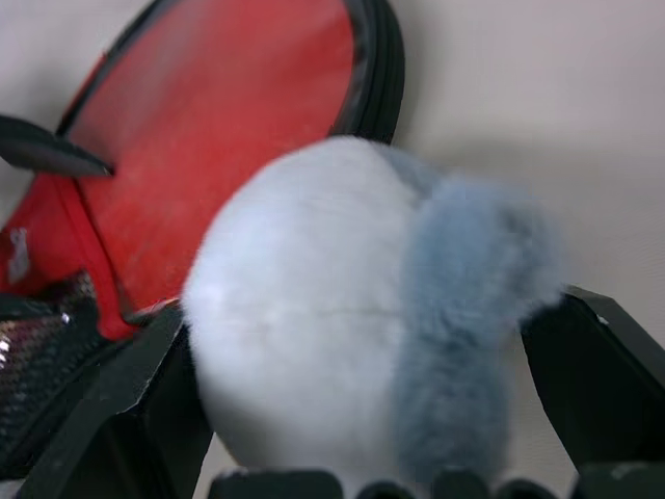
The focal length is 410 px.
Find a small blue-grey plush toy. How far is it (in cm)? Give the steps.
Position in the image: (361, 286)
Edge pixels: (193, 265), (502, 369)
Apparent size = √((502 − 193)² + (369 − 265)²) = 326 px
True size ≈ 5.8 cm
Depth = focal length × true size / apparent size = 410 × 5.8 / 326 = 7.3 cm
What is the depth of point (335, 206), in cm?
7.4
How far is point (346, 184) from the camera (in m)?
0.076
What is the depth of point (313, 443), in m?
0.064
